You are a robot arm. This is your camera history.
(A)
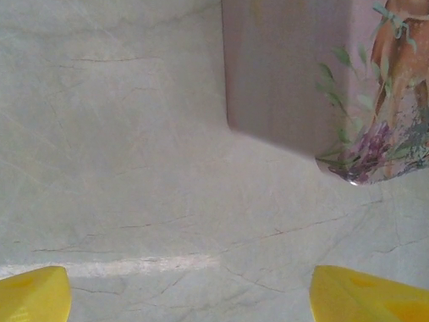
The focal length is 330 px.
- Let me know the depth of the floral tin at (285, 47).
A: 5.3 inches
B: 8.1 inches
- A: 5.3 inches
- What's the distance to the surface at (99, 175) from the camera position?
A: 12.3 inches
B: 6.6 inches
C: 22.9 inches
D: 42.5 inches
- B: 6.6 inches
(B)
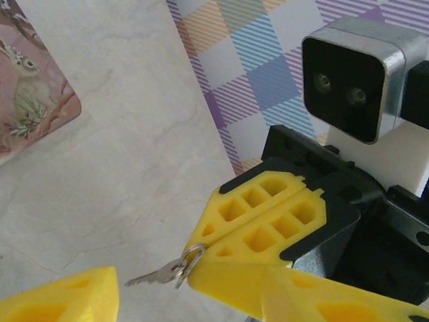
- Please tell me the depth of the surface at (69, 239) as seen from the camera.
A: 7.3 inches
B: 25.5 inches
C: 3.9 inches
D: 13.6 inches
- D: 13.6 inches
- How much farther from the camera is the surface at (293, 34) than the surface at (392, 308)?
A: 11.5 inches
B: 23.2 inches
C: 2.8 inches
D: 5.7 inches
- B: 23.2 inches
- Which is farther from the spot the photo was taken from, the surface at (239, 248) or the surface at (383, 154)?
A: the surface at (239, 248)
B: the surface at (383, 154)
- B: the surface at (383, 154)
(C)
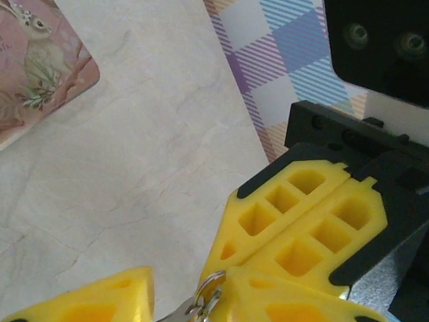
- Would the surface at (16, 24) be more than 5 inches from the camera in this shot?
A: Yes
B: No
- A: Yes
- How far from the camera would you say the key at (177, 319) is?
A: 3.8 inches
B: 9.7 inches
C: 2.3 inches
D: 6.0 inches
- A: 3.8 inches
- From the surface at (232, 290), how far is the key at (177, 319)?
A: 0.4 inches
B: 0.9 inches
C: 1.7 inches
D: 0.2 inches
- B: 0.9 inches
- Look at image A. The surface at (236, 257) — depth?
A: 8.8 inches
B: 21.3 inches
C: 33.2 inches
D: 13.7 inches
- A: 8.8 inches
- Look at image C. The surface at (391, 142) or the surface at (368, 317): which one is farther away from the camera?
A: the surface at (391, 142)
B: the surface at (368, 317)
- A: the surface at (391, 142)
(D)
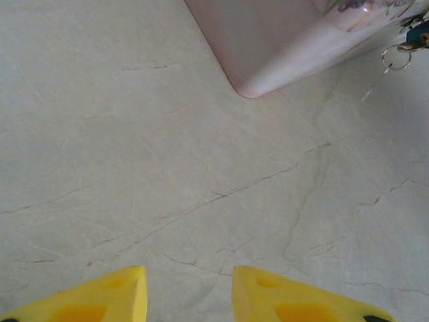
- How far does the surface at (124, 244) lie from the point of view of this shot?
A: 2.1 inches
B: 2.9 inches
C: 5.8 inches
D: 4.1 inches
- C: 5.8 inches
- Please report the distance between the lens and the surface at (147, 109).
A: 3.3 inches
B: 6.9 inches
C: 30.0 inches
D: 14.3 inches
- B: 6.9 inches
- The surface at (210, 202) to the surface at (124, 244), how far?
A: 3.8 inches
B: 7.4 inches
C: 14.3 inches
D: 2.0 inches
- D: 2.0 inches
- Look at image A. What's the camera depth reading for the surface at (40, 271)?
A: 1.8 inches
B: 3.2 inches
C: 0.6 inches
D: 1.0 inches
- B: 3.2 inches
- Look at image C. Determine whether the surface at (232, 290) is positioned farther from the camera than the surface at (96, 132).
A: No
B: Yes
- A: No
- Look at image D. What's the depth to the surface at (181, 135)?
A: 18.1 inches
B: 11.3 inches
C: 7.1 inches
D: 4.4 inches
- C: 7.1 inches
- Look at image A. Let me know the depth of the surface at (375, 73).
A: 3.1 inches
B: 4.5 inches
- B: 4.5 inches
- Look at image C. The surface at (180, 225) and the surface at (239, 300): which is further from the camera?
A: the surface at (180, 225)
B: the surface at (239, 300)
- A: the surface at (180, 225)
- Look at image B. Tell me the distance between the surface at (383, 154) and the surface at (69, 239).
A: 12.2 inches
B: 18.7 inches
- A: 12.2 inches
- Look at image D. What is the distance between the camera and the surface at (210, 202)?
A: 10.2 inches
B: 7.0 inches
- B: 7.0 inches
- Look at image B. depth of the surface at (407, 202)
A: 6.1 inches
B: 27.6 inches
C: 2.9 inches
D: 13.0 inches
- A: 6.1 inches
